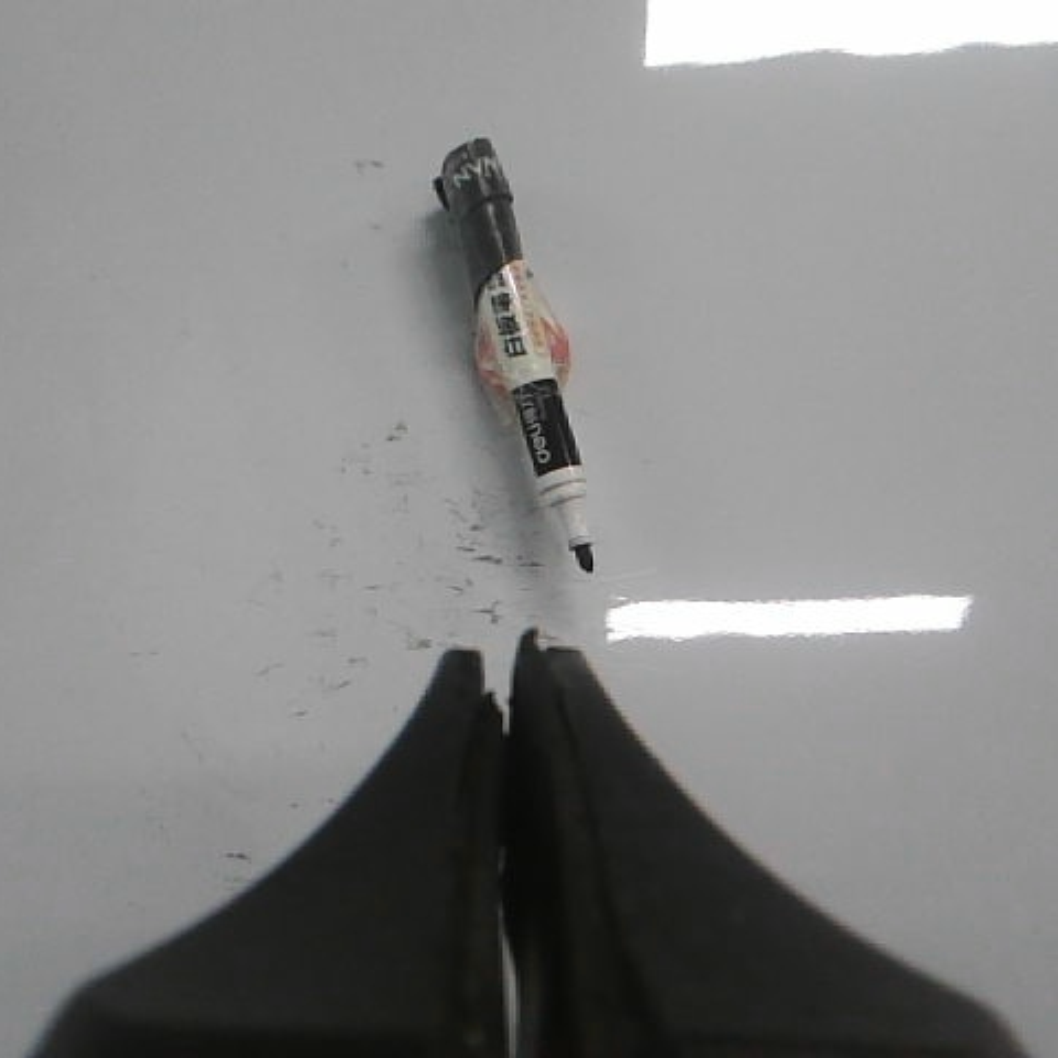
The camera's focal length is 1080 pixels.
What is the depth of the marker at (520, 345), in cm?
33.5
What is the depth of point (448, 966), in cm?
6.2
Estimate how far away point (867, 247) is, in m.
0.353
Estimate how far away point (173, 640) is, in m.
0.335
